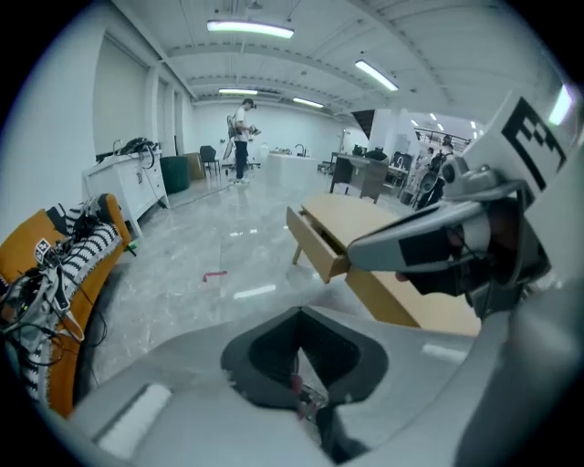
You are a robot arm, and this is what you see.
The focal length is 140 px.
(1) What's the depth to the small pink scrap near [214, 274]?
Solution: Around 78 centimetres.
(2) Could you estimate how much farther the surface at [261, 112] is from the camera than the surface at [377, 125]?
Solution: Around 57 centimetres.
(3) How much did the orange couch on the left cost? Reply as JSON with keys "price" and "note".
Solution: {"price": null, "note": "can't tell the price from a photo"}
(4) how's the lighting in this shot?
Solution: Bright, from overhead strip lights, with reflections on the floor.
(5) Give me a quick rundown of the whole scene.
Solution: Fisheye view of a large white room with a shiny grey floor, with gripper parts in the foreground and on the right near a light wood piece of furniture whose drawer is open. An orange couch with a striped cloth and a pile of cables is on the left, next to a white cabinet. A person stands further back, with desks and other equipment around the room.
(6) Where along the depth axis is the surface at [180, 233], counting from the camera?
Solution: Around 106 centimetres.
